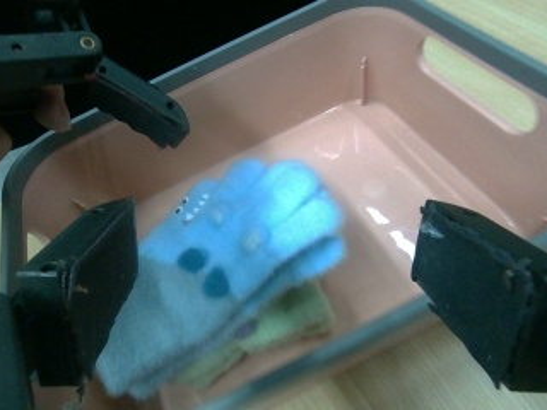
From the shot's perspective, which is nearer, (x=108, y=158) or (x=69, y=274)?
(x=69, y=274)

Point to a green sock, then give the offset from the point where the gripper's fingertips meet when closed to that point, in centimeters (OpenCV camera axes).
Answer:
[296, 322], offset (1.3, 5.1, 7.2)

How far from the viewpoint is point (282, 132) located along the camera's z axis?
30.1 cm

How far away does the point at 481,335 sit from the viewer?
0.255 feet

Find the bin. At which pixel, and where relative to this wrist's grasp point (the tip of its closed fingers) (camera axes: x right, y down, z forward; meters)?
(476,161), offset (0.123, -0.033, 0.123)

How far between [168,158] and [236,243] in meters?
0.13

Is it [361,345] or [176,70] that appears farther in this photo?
[176,70]

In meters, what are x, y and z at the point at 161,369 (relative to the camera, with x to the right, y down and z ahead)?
(-0.047, 0.069, 0.150)

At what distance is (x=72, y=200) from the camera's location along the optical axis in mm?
249

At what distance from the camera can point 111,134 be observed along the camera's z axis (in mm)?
238

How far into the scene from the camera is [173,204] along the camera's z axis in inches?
11.15

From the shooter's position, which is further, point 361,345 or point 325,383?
point 325,383

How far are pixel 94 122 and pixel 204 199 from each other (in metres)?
0.10

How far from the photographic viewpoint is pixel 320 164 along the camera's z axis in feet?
0.91

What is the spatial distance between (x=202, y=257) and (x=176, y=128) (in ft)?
0.20

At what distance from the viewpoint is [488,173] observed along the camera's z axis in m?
0.23

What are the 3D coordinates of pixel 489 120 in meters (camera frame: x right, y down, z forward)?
(0.116, -0.046, 0.212)

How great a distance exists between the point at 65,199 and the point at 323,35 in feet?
0.69

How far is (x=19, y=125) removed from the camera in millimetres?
139
